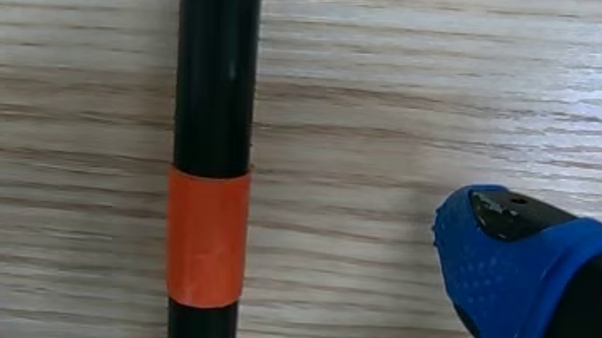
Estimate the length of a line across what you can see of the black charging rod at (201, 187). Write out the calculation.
Actual span ≈ 1.2 cm
Edge pixels: (172, 185), (248, 191)
Span in the image = √((248 − 172)² + (191 − 185)²) = 76 px
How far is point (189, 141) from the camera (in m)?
0.095
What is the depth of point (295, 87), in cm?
12.0
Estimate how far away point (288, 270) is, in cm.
13.7
